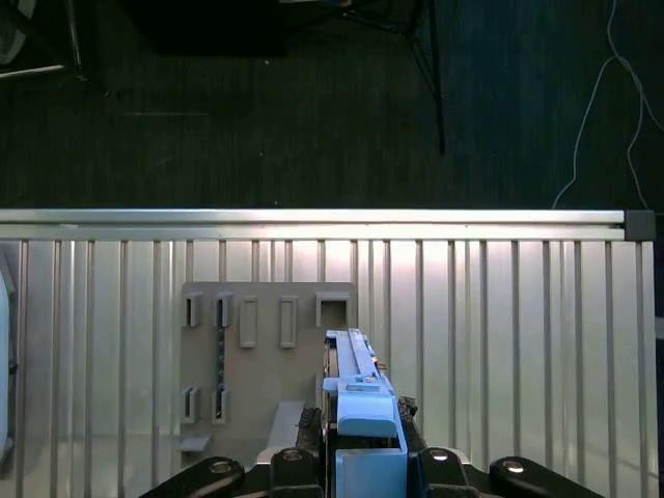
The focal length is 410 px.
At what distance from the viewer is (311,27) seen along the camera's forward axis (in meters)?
1.321

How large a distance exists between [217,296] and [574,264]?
43.3 cm

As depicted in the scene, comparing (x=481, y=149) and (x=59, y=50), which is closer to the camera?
(x=59, y=50)

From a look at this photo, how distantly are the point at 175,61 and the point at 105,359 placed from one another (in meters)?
1.134

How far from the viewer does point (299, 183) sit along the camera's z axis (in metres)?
1.311

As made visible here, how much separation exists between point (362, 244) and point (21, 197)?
1298 millimetres

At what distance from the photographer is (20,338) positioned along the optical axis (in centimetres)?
48.7

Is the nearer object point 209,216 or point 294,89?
point 209,216

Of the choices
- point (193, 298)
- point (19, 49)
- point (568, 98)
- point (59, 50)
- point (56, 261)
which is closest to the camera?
point (193, 298)

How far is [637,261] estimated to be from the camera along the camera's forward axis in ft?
1.669

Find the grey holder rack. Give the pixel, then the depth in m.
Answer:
(264, 354), 0.482 m

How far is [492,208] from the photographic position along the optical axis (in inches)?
52.52

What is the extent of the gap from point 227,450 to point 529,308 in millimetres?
402

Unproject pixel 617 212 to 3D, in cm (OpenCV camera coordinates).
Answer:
(35.8, -5.3, 50.7)

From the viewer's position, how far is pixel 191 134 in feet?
4.289

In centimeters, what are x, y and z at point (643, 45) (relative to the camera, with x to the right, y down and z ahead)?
(105.7, -70.8, 137.5)

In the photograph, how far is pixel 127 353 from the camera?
48.7 centimetres

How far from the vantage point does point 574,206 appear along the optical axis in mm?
1347
